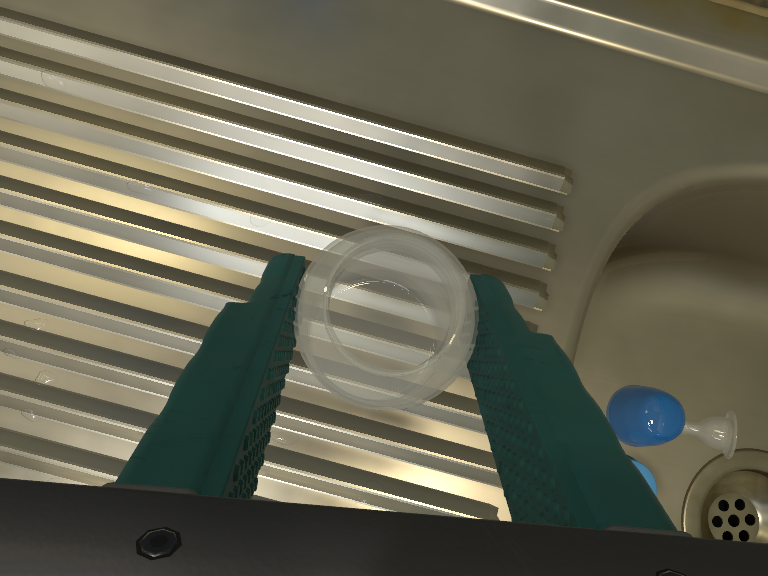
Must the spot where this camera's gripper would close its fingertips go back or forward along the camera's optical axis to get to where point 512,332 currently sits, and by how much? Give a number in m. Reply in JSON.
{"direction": "back", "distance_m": 0.047}

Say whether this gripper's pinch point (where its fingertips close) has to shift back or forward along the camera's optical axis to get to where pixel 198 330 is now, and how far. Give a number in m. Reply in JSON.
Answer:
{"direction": "forward", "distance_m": 0.112}

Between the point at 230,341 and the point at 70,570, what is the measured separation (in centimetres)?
7.7

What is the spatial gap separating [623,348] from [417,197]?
24.7cm

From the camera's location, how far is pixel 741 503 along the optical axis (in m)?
0.52

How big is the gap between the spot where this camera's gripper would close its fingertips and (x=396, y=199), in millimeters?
144

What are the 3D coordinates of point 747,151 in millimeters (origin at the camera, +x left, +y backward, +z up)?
(-213, -364, 80)

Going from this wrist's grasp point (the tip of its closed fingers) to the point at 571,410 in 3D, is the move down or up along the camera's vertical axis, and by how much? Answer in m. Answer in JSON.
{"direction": "down", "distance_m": 0.022}

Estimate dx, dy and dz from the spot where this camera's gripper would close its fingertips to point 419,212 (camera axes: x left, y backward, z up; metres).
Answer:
(-0.019, -0.130, 0.044)

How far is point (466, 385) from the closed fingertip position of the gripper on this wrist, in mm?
135

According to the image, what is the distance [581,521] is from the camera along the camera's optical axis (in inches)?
3.80

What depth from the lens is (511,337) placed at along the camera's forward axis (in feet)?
0.52

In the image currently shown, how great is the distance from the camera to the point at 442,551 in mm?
72

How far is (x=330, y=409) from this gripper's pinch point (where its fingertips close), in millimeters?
129

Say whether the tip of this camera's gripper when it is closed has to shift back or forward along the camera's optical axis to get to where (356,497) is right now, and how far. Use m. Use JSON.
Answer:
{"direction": "forward", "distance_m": 0.103}

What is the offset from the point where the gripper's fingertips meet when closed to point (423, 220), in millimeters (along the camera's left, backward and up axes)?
(-21, -129, 40)

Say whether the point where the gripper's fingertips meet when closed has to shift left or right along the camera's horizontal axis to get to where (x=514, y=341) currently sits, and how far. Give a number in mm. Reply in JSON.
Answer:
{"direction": "right", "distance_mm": 33}

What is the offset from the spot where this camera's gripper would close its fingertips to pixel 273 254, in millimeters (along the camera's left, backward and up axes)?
(59, -122, 21)

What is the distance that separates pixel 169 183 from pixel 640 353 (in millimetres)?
372

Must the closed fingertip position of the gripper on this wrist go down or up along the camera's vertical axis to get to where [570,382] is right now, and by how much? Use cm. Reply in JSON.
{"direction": "down", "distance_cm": 1.8}
